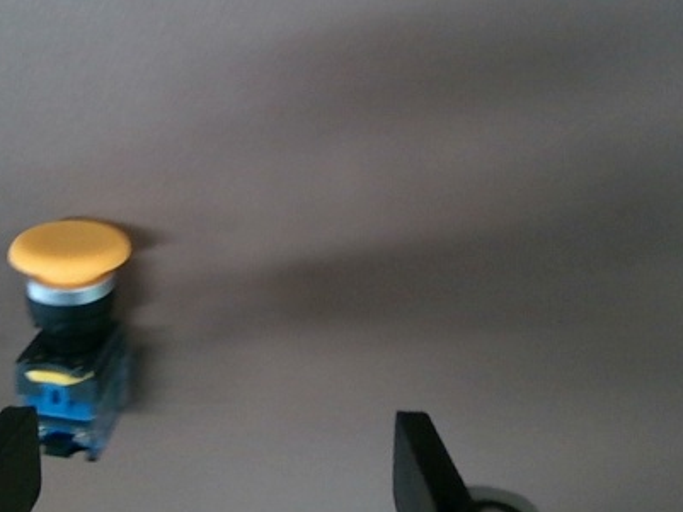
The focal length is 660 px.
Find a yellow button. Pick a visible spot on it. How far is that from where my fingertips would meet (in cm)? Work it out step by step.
Where the fingertips would meet: pixel (221, 431), depth ~ 16.4 cm
Yellow button: pixel (62, 252), depth ~ 21.3 cm
Forward = object depth - fingertip depth = 21.3 - 16.4 = 4.9 cm
Right of the fingertips ~ -5.5 cm
Down from the fingertips ~ -4.0 cm
Straight-line distance = sqrt(forward**2 + right**2 + down**2) = sqrt(4.9**2 + (-5.5)**2 + (-4.0)**2) = 8.4 cm
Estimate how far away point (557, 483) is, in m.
0.250
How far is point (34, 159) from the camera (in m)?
0.230
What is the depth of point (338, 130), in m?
0.218
